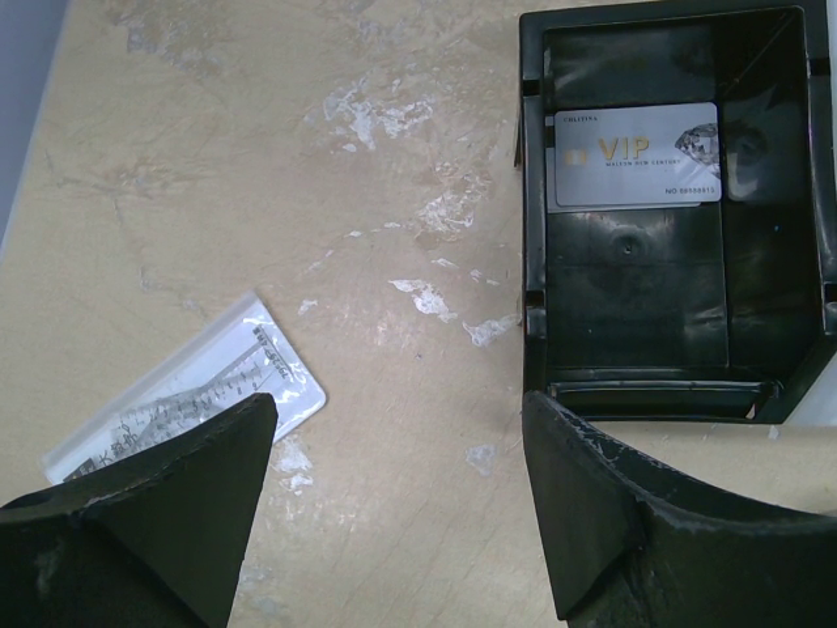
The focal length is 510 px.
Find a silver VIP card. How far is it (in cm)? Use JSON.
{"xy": [641, 156], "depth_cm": 27.4}
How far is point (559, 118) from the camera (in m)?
0.281
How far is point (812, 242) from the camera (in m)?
0.195
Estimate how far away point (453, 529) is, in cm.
28.1
